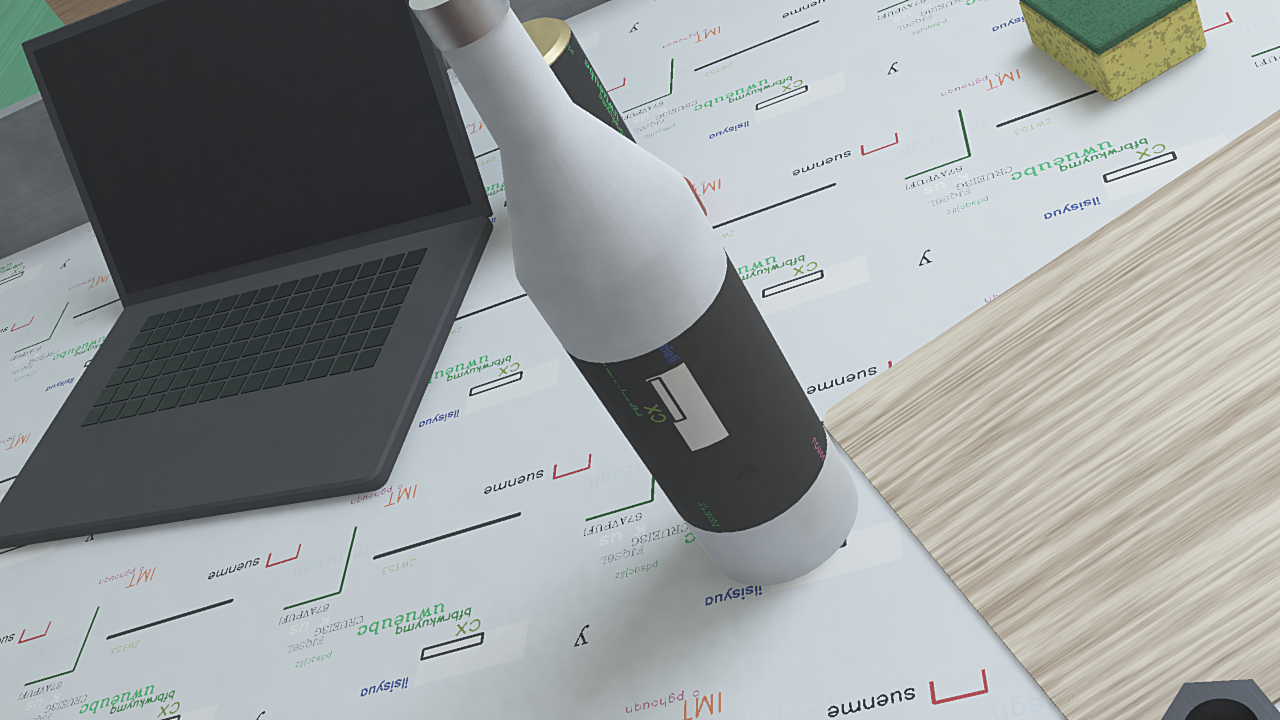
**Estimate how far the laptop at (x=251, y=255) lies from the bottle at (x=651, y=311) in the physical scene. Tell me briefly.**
Roughly 0.596 m in a straight line.

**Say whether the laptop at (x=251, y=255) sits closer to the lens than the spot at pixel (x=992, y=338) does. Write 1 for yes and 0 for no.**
0

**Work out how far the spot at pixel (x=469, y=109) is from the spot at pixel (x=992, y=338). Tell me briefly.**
0.560 m

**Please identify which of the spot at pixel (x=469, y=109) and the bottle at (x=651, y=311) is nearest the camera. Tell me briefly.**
The bottle at (x=651, y=311), it seems.

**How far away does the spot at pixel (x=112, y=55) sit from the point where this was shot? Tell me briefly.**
The camera is 1.044 m from the spot at pixel (x=112, y=55).

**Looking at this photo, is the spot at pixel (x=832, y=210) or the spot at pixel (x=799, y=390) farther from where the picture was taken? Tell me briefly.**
That would be the spot at pixel (x=832, y=210).

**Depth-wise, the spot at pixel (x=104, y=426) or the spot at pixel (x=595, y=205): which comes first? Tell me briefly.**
That's the spot at pixel (x=595, y=205).

